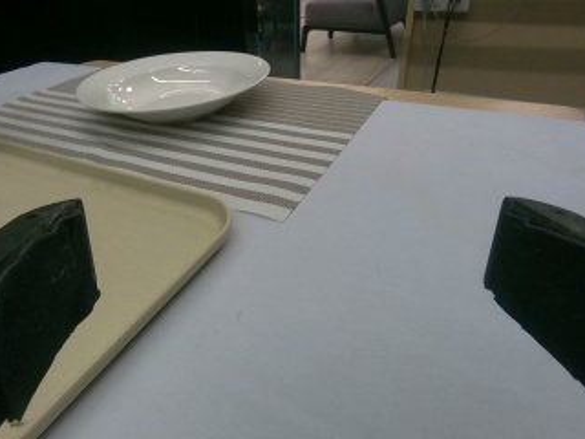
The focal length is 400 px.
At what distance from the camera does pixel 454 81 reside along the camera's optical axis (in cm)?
144.5

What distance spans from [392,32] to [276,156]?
3316mm

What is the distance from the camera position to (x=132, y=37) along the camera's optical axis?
1125mm

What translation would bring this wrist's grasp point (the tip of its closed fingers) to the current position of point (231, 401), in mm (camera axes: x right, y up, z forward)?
(-26, -70, 53)

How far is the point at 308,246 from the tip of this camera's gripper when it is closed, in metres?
0.14

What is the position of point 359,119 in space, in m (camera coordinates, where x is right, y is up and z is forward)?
(0.067, 0.101, 0.410)

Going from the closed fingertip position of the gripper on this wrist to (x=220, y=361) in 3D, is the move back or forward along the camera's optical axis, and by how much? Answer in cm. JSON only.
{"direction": "forward", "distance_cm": 6.9}

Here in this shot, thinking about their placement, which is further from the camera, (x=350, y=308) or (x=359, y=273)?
(x=359, y=273)

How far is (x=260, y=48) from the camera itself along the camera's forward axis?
1782 millimetres

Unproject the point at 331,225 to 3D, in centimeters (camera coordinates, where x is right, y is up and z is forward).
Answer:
(2.5, -0.4, 26.6)

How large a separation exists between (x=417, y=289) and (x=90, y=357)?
0.17 meters

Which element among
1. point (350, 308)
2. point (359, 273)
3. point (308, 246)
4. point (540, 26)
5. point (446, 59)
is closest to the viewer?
point (350, 308)

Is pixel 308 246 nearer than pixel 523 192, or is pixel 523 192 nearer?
pixel 308 246

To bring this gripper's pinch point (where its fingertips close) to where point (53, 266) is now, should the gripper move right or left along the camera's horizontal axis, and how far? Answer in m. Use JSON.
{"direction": "left", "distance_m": 0.043}

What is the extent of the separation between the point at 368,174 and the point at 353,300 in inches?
5.37

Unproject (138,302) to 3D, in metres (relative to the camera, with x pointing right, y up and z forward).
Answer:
(-0.083, -0.045, 0.207)

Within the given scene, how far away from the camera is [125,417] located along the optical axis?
160 millimetres

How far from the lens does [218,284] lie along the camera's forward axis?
0.22 meters

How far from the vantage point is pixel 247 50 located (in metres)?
1.61

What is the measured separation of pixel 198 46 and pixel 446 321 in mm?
1455

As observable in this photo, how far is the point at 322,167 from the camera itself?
1.083 ft

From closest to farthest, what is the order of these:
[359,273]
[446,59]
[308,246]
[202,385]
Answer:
[202,385]
[359,273]
[308,246]
[446,59]

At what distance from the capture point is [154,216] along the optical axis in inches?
10.64

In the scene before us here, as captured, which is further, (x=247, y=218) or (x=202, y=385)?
(x=247, y=218)

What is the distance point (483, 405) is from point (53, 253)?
166 millimetres

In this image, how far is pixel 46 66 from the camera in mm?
639

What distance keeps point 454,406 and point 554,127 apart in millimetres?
319
